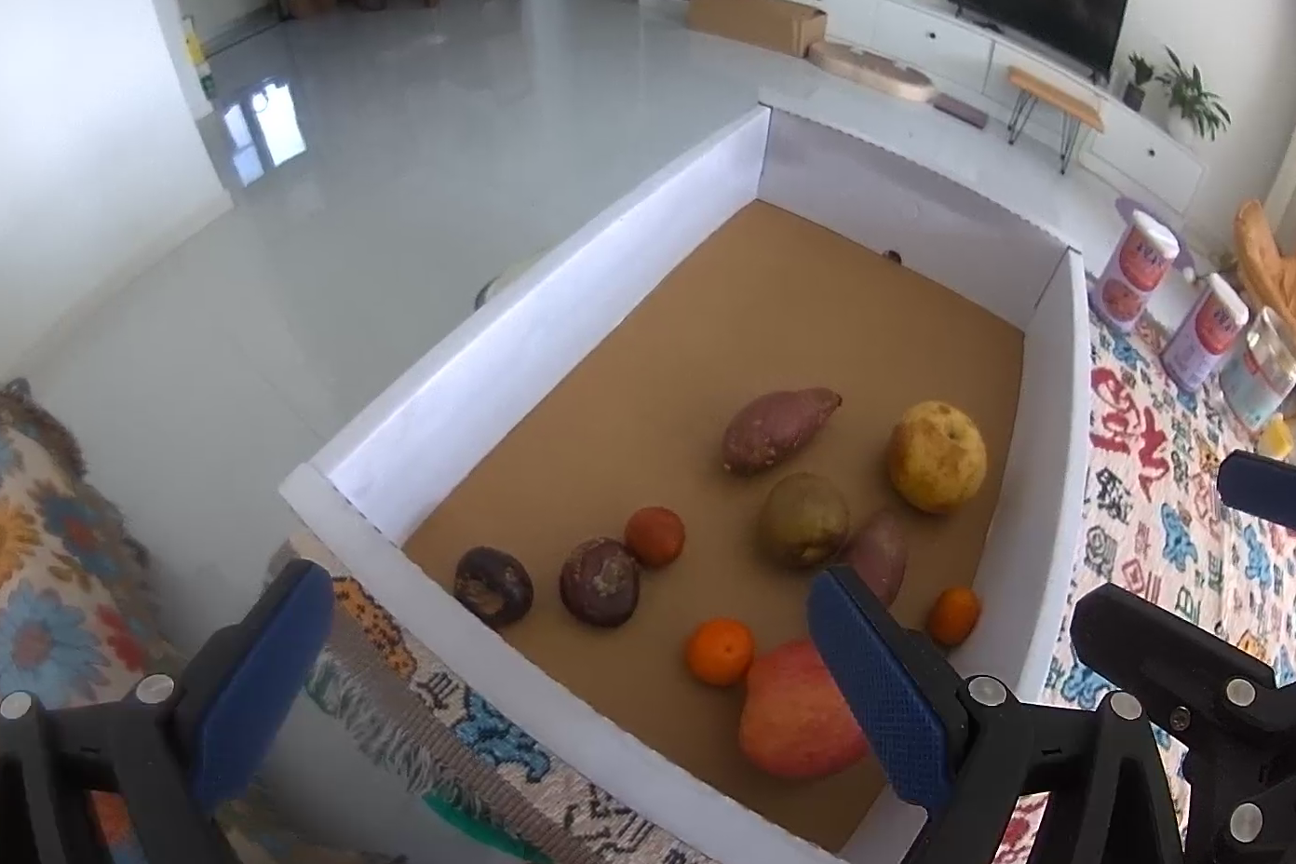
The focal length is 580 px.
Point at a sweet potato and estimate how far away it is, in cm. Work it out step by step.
Location: (773, 426)
Opposite edges: (761, 396), (794, 453)
Size in pixels = √((794 − 761)² + (453 − 396)²) = 66 px
Actual size ≈ 3.7 cm
Depth = focal length × actual size ÷ size in pixels = 580 × 3.7 ÷ 66 = 32.5 cm
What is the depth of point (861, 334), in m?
0.388
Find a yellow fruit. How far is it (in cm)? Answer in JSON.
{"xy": [938, 455], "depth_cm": 26.6}
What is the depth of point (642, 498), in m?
0.318
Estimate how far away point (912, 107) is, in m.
1.873
